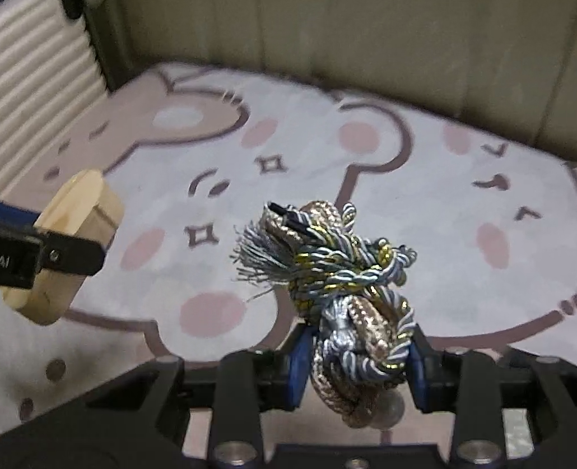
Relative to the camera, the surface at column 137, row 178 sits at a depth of four hundred fifteen millimetres.
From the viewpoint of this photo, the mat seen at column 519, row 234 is three hundred twenty-five millimetres away.
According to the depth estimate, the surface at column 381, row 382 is one hundred twenty-two millimetres from the camera.
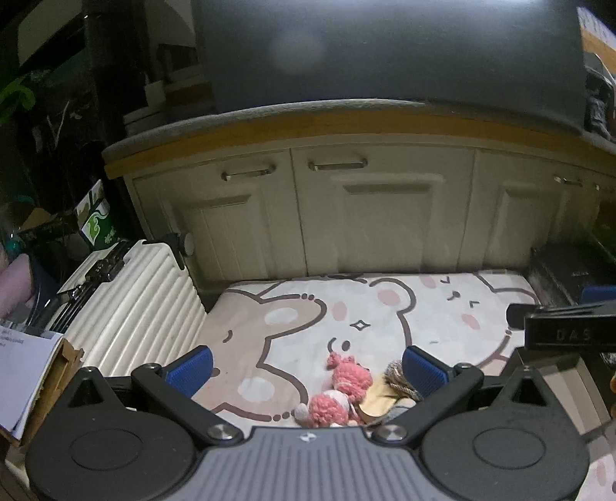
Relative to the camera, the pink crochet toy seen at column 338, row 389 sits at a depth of three hundred eighty-one millimetres.
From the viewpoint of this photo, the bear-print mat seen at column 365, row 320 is five hundred twenty-eight millimetres away.
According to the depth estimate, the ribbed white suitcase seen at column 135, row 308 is three hundred seventy-eight millimetres from the camera.
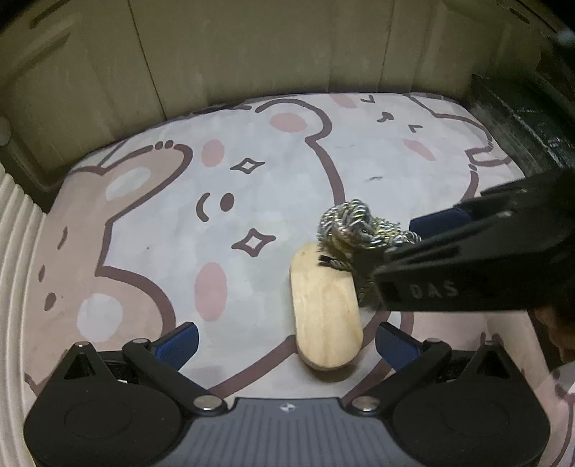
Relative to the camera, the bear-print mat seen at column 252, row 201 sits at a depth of two hundred fifty-two millimetres.
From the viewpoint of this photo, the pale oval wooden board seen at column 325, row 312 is one hundred seventy-two millimetres away.
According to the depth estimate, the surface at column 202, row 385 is one hundred seventy-four millimetres from the camera.
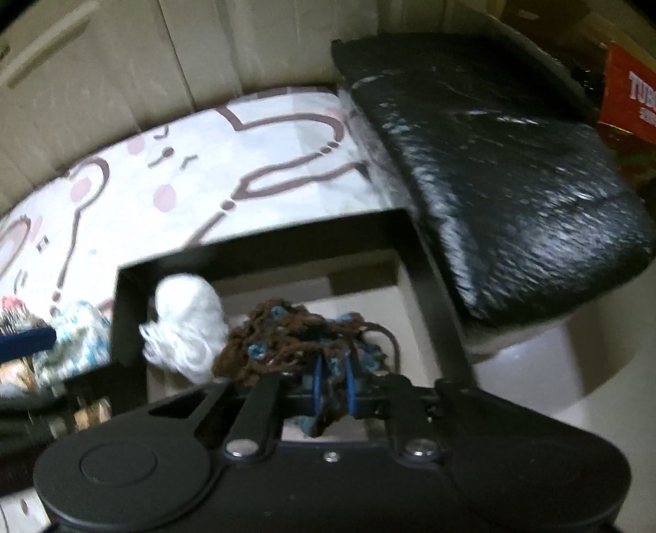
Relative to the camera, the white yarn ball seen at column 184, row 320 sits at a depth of one hundred seventy-three millimetres.
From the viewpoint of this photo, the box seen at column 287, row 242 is one hundred ninety-two millimetres away.
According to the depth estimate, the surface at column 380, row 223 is one hundred ninety-six millimetres from the camera.
